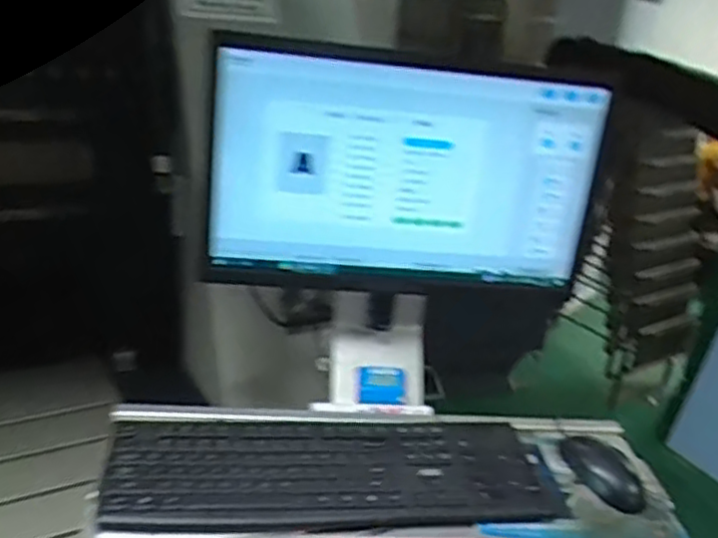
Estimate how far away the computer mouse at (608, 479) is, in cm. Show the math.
Edge pixels: (563, 438), (645, 507)
Actual size ≈ 12.0 cm
Apparent size = √((645 − 563)² + (507 − 438)²) = 107 px
Focal length ≈ 720 px
Distance = focal length × actual size ÷ apparent size = 720 × 12.0 ÷ 107 = 80.7 cm
